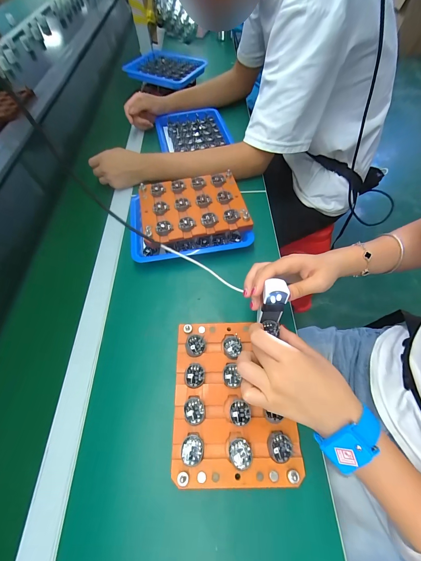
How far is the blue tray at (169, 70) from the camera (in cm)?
75.5
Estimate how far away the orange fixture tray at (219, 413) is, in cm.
30.8
